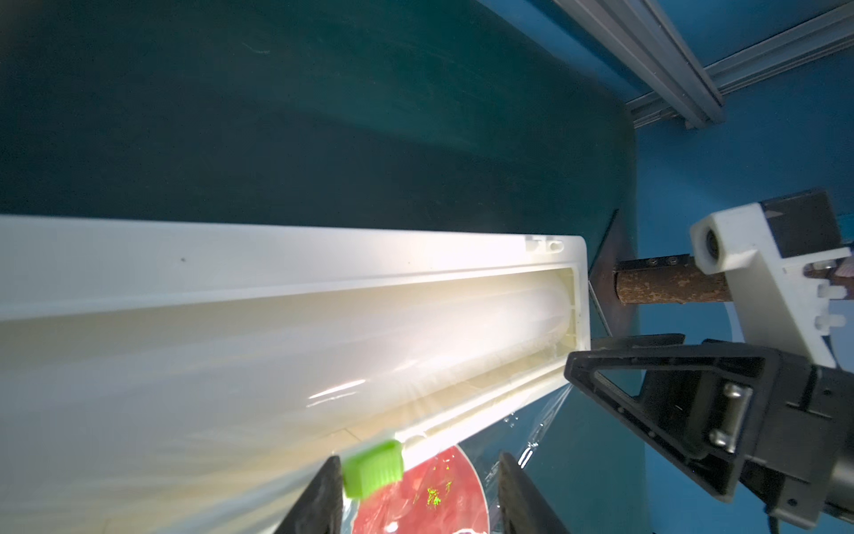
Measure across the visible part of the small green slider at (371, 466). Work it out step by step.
Physical size: about 1.4 cm
Endpoints: (365, 451), (381, 487)
Size in pixels = sqrt((381 - 365)^2 + (487 - 451)^2) = 39 px
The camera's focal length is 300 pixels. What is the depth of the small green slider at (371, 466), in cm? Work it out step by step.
Distance from the camera = focal length * physical size / size in pixels = 300 * 1.4 / 39 = 10.8 cm
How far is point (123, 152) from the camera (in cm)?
12.3
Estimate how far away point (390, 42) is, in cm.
19.9
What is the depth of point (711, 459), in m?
0.132
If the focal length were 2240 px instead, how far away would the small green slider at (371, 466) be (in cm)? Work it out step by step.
Distance from the camera = focal length * physical size / size in pixels = 2240 * 1.4 / 39 = 80.4 cm
